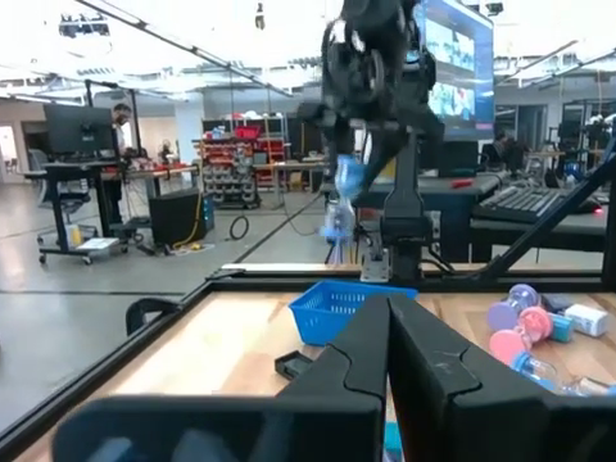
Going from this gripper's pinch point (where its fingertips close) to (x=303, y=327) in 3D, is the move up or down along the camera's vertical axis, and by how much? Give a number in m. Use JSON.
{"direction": "down", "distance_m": 0.108}

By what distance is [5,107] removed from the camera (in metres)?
5.44

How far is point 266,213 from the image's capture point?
19.060 feet

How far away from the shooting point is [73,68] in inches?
203.47

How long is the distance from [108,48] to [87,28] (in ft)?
0.89

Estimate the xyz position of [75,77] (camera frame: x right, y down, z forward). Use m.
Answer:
(-2.752, -1.822, 5.204)

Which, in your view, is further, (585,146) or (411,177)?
(585,146)

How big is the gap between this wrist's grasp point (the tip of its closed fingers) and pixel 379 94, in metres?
0.41

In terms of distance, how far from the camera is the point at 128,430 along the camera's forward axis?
0.120ft

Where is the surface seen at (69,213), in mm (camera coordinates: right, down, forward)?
(-2551, -186, 4720)

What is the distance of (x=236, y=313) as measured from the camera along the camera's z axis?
2.236ft

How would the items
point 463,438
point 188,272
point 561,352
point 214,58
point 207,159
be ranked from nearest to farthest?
point 463,438 → point 561,352 → point 188,272 → point 214,58 → point 207,159

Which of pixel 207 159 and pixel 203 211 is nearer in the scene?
pixel 203 211

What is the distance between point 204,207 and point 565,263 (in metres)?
4.33

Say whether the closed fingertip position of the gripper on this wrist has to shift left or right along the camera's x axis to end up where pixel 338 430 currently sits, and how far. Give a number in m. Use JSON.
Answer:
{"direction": "left", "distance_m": 0.018}

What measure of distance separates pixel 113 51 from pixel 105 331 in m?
3.81

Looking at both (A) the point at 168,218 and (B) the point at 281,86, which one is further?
(B) the point at 281,86

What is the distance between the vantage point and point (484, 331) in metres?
0.56

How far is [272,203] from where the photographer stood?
19.780 feet

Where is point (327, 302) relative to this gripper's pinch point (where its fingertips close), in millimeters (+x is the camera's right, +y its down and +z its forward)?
(10, 88, 524)

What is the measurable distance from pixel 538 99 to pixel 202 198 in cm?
396.5

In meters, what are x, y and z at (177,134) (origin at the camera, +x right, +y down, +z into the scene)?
(-1.634, -1.226, 5.441)

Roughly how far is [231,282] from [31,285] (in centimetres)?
356.5

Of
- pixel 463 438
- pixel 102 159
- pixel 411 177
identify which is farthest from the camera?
pixel 102 159

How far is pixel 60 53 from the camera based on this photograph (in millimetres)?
5092

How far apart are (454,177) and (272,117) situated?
444.3 centimetres

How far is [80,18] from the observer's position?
196.11 inches
